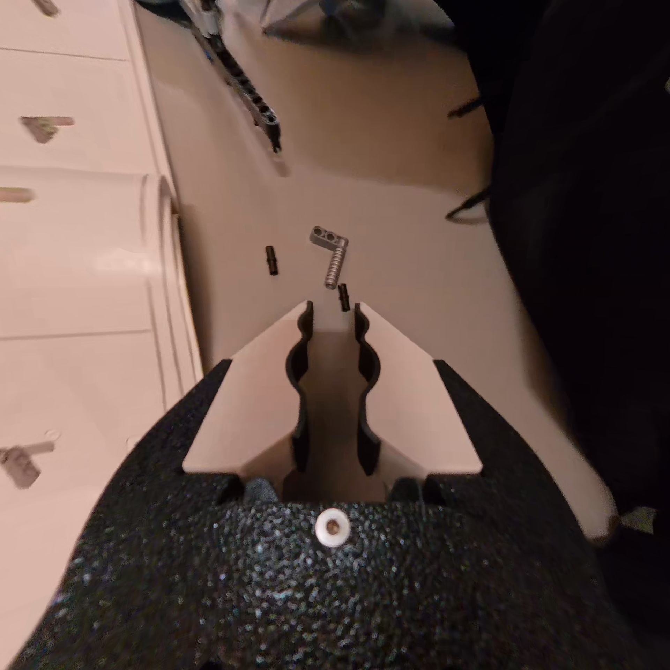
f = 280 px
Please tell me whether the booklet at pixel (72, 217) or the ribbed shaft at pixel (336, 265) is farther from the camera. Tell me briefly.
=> The ribbed shaft lies farther out.
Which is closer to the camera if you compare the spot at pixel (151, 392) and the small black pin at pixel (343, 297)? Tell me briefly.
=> The spot at pixel (151, 392) is the nearer one.
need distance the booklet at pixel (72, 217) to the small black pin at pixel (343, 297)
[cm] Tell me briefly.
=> It's about 12.0 cm.
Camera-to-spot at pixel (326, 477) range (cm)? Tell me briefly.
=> The depth is 13.8 cm.
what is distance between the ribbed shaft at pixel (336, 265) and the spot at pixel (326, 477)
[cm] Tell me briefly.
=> About 11.4 cm.
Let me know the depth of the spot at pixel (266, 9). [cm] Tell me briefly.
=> The depth is 19.1 cm.
